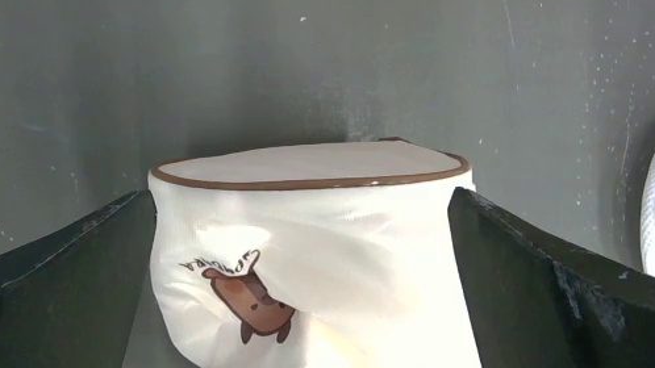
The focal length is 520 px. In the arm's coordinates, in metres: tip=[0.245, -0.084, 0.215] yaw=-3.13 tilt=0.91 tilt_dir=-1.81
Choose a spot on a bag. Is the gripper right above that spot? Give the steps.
Bag: at (305, 277)
Where the gripper would land: (249, 183)
Offset right in the image ≈ 0.026 m
Offset up in the image ≈ -0.043 m
Image right, in the arm's axes = (cos(yaw), sin(yaw)) = (cos(-3.13), sin(-3.13)) = (-1.000, -0.012)
Image up, in the arm's axes = (-sin(yaw), cos(yaw)) = (0.012, -1.000)
Move = offset right · image right + offset up · image up = 0.026 · (-1.000, -0.012) + (-0.043) · (0.012, -1.000) = (-0.027, 0.043) m
New position = tip + move = (0.245, -0.084) + (-0.027, 0.043) = (0.218, -0.041) m
Length of the move = √((-0.027)² + 0.043²) = 0.051 m
Lined up (within 0.02 m)? 0.051 ≥ 0.02, so no
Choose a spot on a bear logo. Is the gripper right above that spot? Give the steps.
Bear logo: at (265, 317)
Where the gripper would land: (249, 183)
Offset right in the image ≈ 0.013 m
Offset up in the image ≈ -0.067 m
Image right, in the arm's axes = (cos(yaw), sin(yaw)) = (cos(-3.13), sin(-3.13)) = (-1.000, -0.012)
Image up, in the arm's axes = (-sin(yaw), cos(yaw)) = (0.012, -1.000)
Move = offset right · image right + offset up · image up = 0.013 · (-1.000, -0.012) + (-0.067) · (0.012, -1.000) = (-0.014, 0.067) m
New position = tip + move = (0.245, -0.084) + (-0.014, 0.067) = (0.231, -0.017) m
Length of the move = √((-0.014)² + 0.067²) = 0.068 m
Lined up (within 0.02 m)? 0.068 ≥ 0.02, so no
